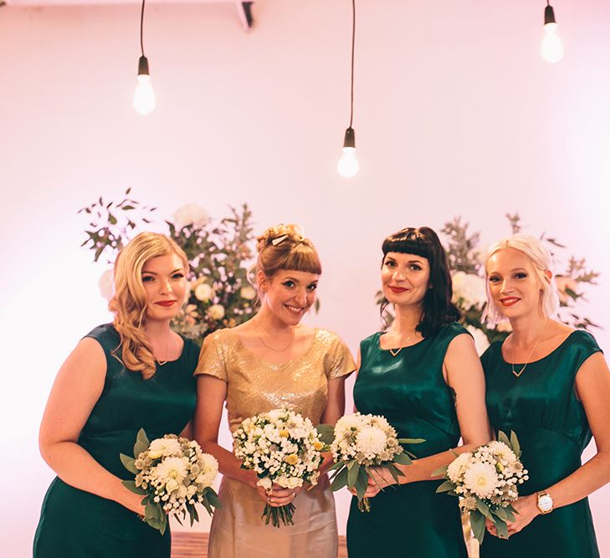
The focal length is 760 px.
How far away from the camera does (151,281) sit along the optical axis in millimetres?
3115

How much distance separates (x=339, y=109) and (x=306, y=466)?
3.60m

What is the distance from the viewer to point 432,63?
18.9ft

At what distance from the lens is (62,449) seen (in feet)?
9.35

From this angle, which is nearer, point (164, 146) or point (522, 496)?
point (522, 496)

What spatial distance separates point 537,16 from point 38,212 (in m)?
4.11

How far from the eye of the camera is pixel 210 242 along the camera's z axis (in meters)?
4.41

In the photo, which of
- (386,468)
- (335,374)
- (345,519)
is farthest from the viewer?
(345,519)

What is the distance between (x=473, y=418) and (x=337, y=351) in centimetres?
69

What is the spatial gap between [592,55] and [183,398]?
420 cm

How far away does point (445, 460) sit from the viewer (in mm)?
3029

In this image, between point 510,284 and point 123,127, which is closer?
point 510,284

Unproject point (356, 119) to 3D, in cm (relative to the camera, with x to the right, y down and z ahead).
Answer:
(39, -122, 580)

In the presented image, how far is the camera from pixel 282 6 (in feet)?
19.4

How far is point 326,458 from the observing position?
320cm

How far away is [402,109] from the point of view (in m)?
5.79

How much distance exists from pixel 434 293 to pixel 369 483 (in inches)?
34.6

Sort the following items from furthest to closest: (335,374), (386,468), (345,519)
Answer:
(345,519), (335,374), (386,468)

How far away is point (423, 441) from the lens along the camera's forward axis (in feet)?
10.0

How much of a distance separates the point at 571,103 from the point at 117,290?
13.0ft

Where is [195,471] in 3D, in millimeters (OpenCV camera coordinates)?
(-392, 687, 2711)

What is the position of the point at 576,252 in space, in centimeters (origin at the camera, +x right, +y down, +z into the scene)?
(197, -19, 552)

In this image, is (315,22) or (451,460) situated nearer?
(451,460)
